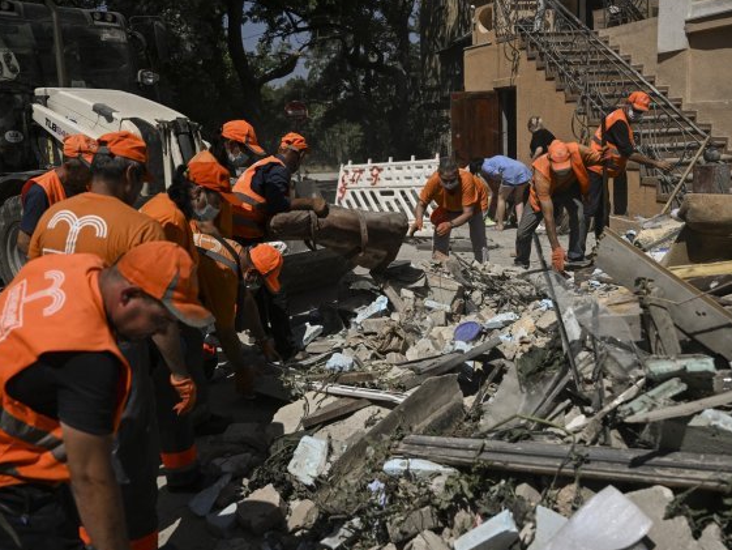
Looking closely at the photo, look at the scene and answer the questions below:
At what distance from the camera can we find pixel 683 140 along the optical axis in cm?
1034

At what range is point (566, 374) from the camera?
12.4ft

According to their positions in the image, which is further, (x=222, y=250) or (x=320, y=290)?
(x=320, y=290)

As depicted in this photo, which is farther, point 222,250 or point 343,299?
point 343,299

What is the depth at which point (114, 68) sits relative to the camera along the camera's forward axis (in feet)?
26.0

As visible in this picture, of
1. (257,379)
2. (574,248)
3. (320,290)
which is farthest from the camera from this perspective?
(574,248)

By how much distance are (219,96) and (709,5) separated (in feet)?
38.8

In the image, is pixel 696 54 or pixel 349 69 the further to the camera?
pixel 349 69

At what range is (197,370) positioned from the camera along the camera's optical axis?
12.8 feet

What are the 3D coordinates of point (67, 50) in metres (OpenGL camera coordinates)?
(-3.05, 2.30, -7.55)

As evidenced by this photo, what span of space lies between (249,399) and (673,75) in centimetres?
920

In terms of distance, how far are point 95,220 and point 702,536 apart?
275 centimetres

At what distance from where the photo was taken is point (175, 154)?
7167 millimetres

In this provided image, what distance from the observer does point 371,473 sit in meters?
3.49

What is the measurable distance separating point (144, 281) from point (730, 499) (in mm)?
2278

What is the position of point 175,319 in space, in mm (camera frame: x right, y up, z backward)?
(-553, -128, -2162)

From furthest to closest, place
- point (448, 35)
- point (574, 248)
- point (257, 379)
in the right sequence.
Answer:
point (448, 35) > point (574, 248) > point (257, 379)

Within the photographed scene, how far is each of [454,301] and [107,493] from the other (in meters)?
4.30

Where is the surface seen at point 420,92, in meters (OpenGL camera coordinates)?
(1.79, 5.97, -23.82)

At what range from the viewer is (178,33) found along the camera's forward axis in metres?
14.2

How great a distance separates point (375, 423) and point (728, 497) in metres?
1.84

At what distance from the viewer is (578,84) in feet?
37.3

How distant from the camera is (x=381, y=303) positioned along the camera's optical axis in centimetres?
600
